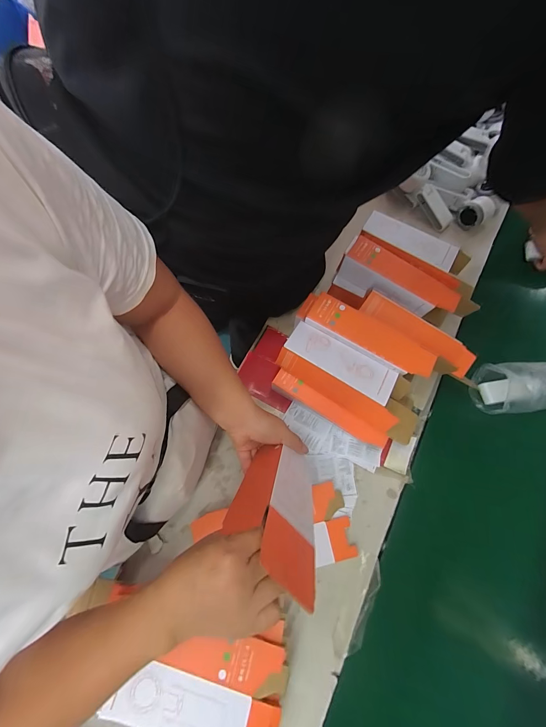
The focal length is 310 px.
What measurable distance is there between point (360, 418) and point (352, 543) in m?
0.195

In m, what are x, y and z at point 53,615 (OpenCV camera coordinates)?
(-0.142, 0.163, 0.205)

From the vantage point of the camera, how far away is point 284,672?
1.321ft

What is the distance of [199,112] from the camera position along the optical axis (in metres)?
0.266

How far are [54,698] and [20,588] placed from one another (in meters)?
0.156

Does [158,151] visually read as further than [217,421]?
No

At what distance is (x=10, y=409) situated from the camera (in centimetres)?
15.8

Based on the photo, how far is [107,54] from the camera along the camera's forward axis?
0.262 m

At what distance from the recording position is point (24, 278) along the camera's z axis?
0.160m

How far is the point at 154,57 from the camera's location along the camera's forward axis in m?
0.243

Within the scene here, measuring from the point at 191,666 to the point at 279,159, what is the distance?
1.936 ft

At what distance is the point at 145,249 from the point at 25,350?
150 mm

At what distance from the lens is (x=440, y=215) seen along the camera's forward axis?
0.713 meters

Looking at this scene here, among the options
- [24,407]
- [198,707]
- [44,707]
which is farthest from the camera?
[198,707]

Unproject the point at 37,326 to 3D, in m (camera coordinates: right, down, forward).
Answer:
(-0.130, -0.021, 0.167)

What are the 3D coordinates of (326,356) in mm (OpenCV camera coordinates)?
(83, -12, 485)

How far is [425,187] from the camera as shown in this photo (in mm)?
691

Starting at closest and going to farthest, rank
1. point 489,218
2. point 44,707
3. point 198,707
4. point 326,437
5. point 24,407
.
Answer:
point 24,407 < point 44,707 < point 198,707 < point 326,437 < point 489,218

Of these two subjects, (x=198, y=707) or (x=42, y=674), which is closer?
(x=42, y=674)

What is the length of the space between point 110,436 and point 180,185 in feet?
0.834

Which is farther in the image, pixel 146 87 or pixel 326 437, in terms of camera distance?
pixel 326 437

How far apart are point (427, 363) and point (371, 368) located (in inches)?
3.16

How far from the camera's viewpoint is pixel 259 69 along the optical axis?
21.7cm
